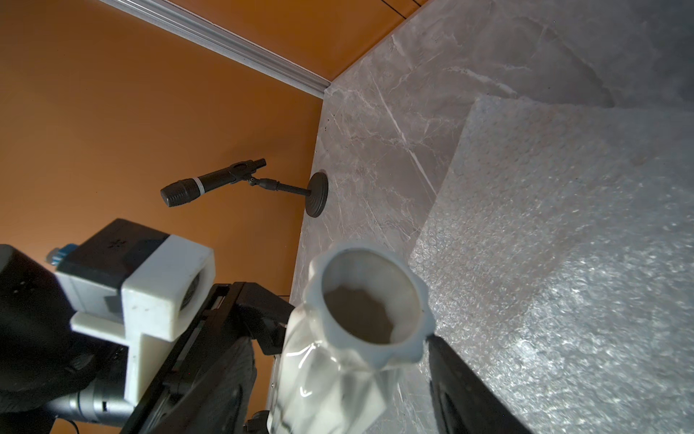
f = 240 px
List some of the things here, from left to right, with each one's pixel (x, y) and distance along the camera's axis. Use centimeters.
1. black microphone: [169, 199], 46.1 cm
2. black microphone stand: [210, 177], 54.2 cm
3. bubble wrap sheet: [554, 250], 20.9 cm

